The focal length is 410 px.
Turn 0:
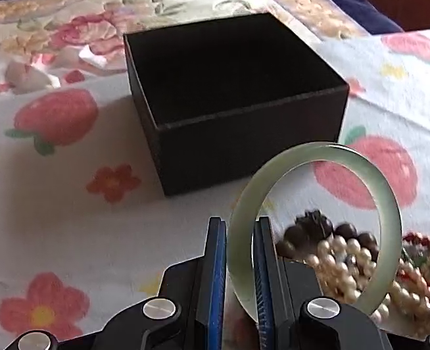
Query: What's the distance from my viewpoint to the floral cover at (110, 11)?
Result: 1110 millimeters
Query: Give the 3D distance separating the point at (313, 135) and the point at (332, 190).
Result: 38 millimeters
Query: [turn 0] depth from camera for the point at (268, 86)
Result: 326 millimeters
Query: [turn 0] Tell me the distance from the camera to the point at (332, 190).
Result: 256 millimeters
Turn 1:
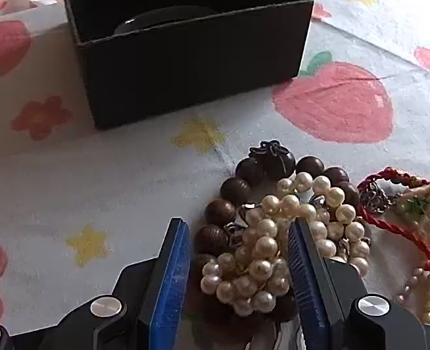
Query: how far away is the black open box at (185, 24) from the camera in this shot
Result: 177 millimeters
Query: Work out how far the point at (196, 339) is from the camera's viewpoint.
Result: 147 millimeters
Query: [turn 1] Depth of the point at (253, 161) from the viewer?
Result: 182 millimeters
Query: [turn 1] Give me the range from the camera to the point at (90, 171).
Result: 194 millimeters
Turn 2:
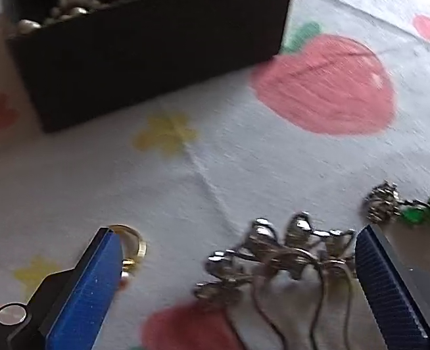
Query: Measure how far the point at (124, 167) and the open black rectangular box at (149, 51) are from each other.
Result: 49 millimeters
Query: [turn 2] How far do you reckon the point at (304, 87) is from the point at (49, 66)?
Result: 119 millimeters
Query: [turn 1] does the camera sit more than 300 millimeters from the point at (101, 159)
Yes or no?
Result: no
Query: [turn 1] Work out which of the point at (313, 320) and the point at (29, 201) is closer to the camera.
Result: the point at (313, 320)
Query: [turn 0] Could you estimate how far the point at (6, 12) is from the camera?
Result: 1108 millimeters
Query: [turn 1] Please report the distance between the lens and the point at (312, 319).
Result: 82 millimeters
